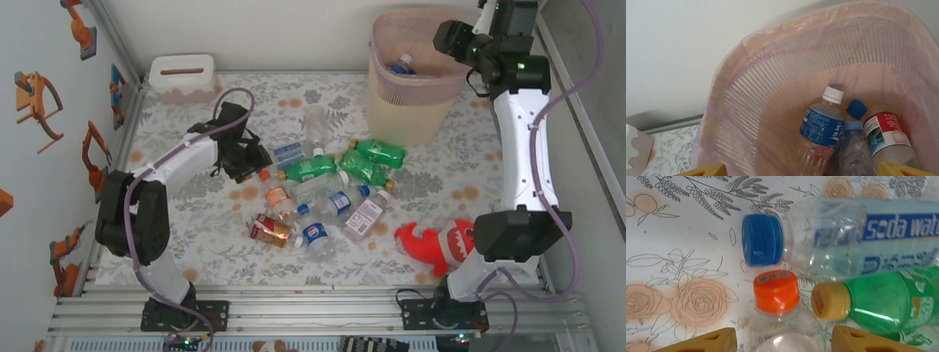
Operator: The gripper needs to line up with the bin seen at 763,100; what side-to-side move does that take?
Robot: left: 5.7 centimeters
Operator: Work out how far the bin seen at 763,100 is from the camera's viewpoint.
Robot: ~36.8 centimeters
